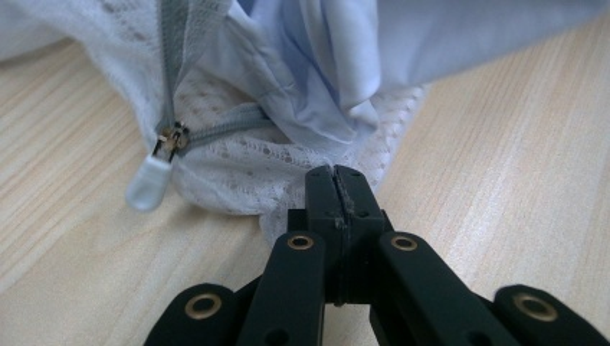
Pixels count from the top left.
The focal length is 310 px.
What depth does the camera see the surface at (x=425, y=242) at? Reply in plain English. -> Along the camera's viewing axis, the surface at (x=425, y=242) is 6.9cm out.
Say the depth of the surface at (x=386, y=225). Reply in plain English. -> The surface at (x=386, y=225) sits 8.0cm from the camera.
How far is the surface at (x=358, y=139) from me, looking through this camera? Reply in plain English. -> The range from the camera to the surface at (x=358, y=139) is 10.3cm.
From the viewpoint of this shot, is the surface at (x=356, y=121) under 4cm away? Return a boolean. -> false
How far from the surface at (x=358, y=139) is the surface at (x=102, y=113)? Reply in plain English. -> Measured point to point, the surface at (x=102, y=113) and the surface at (x=358, y=139) are 10.3cm apart.
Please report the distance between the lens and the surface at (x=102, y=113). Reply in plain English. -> From the lens, the surface at (x=102, y=113) is about 12.5cm away.
